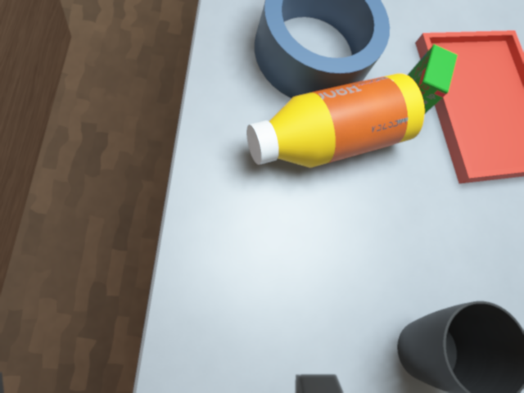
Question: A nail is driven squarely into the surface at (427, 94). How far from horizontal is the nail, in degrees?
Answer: around 0 degrees

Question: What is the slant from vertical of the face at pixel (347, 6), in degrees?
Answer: around 0 degrees

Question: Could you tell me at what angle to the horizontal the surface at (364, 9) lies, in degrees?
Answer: around 89 degrees

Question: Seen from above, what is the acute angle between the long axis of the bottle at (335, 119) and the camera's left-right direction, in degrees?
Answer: around 20 degrees

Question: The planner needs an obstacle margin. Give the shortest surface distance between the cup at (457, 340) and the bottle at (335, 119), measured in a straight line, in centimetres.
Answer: around 12.5 cm

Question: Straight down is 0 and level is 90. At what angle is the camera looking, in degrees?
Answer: around 21 degrees

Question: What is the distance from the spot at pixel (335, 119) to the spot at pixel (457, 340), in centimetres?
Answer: around 18.4 cm

